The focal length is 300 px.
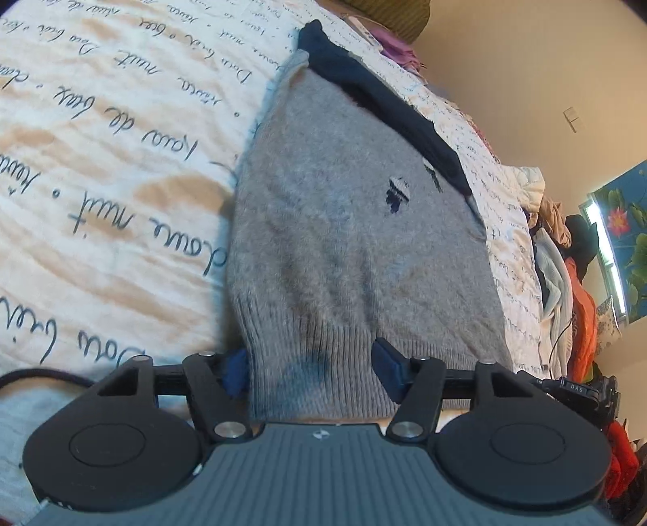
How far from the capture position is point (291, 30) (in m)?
0.354

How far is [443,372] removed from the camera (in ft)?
0.299

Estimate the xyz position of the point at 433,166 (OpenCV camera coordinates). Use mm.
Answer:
(188, -172, 449)

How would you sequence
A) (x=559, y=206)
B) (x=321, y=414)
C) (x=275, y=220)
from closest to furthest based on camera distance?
(x=321, y=414) → (x=275, y=220) → (x=559, y=206)

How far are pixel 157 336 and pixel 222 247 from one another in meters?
0.061

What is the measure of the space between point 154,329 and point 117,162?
95mm

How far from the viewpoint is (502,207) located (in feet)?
2.234

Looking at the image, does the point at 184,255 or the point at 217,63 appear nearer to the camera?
the point at 184,255

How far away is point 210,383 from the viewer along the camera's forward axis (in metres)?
0.081

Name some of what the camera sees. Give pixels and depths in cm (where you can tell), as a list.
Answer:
- smoother navy cloth band [387,109]
- smooth painted wall [525,73]: 135.0 cm
- sweater [347,242]: 22.0 cm
- quilted cotton bedspread [101,170]: 12.4 cm

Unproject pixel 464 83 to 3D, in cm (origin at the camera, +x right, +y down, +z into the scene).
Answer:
(103.0, -132.6, 163.5)

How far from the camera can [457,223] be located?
42.0 cm

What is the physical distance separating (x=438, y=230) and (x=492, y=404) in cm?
31.8

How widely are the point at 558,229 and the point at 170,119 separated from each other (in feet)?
4.360

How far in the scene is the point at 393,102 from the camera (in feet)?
1.364

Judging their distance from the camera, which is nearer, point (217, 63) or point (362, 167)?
point (217, 63)

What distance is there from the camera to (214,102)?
0.640 feet

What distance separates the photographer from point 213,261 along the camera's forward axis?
0.155 metres
